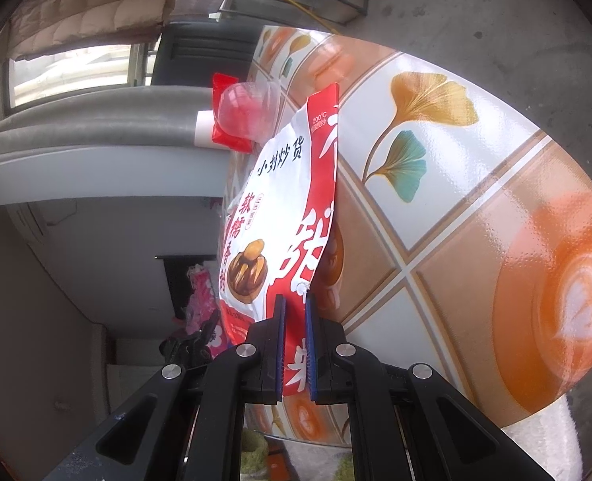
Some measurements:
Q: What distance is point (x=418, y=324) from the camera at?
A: 9.1cm.
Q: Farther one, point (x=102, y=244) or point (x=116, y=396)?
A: Point (x=116, y=396).
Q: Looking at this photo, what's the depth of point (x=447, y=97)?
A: 7.8cm.
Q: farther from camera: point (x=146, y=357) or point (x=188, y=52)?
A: Point (x=146, y=357).
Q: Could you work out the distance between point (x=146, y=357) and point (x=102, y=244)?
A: 242.1cm.
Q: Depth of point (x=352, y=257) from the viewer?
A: 13.7cm.
